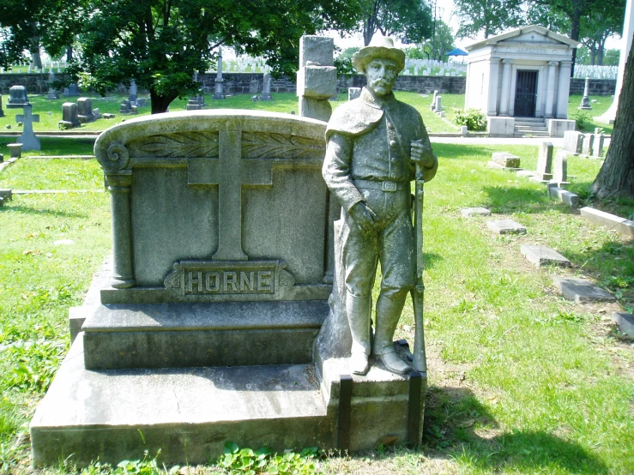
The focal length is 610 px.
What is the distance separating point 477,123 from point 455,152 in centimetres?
711

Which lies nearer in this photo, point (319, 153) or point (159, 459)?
point (159, 459)

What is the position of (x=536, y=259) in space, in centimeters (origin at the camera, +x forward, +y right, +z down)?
(762, 273, 27)

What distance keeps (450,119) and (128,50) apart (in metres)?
15.9

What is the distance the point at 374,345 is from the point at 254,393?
814mm

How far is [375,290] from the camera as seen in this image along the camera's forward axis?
651cm

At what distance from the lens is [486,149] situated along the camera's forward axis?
64.2 ft

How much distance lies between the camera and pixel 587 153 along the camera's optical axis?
17438 millimetres

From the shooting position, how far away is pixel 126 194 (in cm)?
407

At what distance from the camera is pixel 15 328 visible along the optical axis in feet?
17.5

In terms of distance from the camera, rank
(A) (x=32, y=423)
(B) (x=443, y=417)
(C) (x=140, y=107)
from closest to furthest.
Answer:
(A) (x=32, y=423)
(B) (x=443, y=417)
(C) (x=140, y=107)

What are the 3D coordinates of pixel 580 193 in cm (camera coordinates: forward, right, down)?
(1119, 481, -81)

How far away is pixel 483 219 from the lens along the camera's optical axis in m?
9.94

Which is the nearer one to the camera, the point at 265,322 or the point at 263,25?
the point at 265,322

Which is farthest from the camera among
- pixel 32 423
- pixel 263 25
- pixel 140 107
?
pixel 140 107

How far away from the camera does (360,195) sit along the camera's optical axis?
11.5 ft

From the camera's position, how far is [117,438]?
11.5 feet

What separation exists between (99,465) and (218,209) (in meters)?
1.75

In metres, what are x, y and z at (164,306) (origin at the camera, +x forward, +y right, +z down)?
(4.22, -1.05, 0.48)

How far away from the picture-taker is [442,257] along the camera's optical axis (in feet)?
25.4

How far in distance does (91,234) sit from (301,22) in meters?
11.9

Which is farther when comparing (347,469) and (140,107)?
(140,107)

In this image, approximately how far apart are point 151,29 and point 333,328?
17.1 metres
